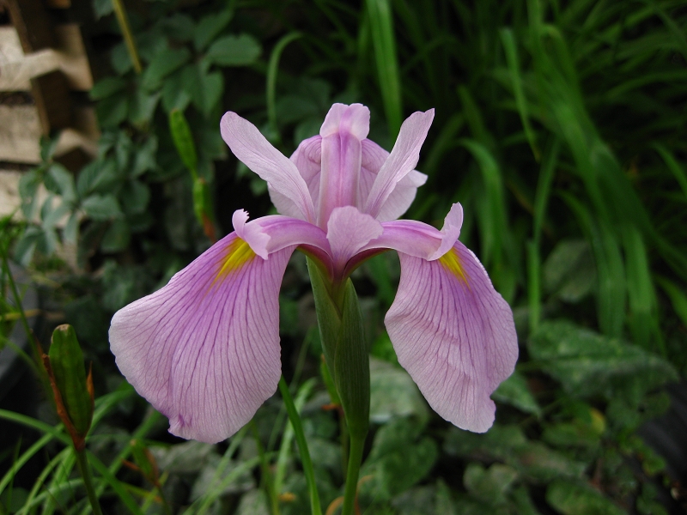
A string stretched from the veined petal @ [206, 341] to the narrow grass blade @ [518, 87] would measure 29 cm.
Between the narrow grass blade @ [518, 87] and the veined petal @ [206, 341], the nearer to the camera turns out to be the veined petal.
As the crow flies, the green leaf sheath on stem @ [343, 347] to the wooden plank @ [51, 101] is 32 cm.
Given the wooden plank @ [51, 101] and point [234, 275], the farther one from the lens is the wooden plank @ [51, 101].
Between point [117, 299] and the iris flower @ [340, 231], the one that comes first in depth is the iris flower @ [340, 231].
